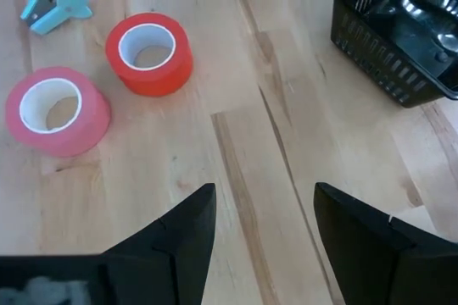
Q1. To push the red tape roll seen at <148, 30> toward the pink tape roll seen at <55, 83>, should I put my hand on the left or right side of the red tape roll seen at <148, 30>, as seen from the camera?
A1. right

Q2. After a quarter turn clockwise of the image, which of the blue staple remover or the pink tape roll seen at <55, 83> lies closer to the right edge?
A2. the blue staple remover

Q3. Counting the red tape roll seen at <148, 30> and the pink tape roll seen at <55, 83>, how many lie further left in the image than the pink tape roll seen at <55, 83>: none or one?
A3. none

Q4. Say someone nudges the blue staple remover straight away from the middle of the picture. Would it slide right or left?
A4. left

